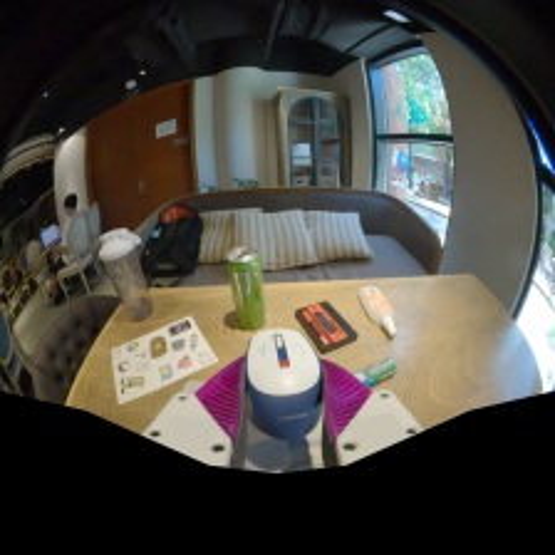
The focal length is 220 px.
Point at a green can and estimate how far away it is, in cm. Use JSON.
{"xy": [244, 268], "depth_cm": 35.1}
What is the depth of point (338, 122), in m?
2.02
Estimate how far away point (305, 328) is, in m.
0.41
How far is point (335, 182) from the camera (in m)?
2.41
